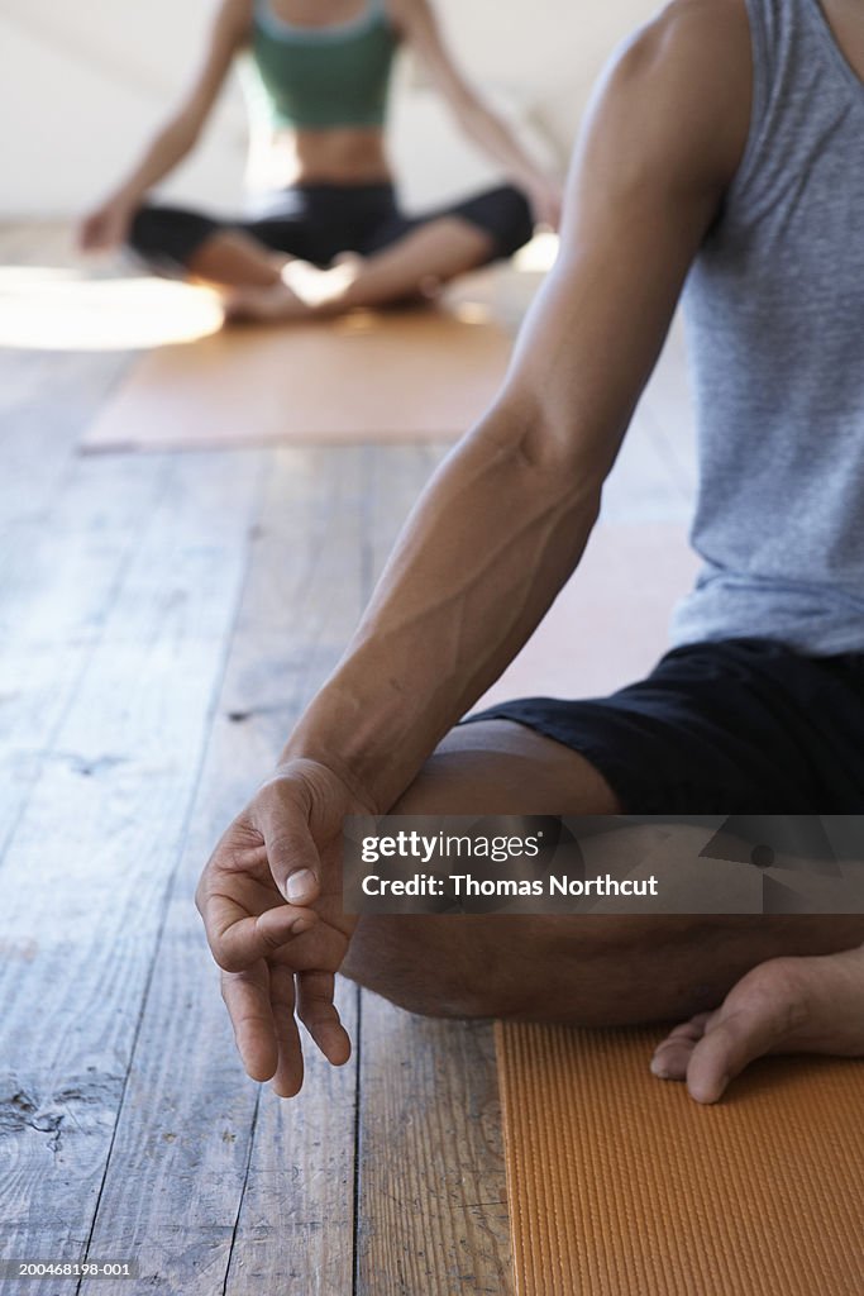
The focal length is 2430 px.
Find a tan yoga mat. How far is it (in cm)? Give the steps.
Pixel: (311, 384)
Edge pixels: (101, 411), (509, 353)
Size in pixels = √((509 - 101)² + (411 - 353)²) = 412 px
Physical size ≈ 63.0 cm
Distance from the camera = focal length · physical size / size in pixels = 2430 · 63.0 / 412 = 371.6 cm
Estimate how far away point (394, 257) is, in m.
4.26
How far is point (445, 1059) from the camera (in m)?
1.93
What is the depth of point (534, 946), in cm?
188.3
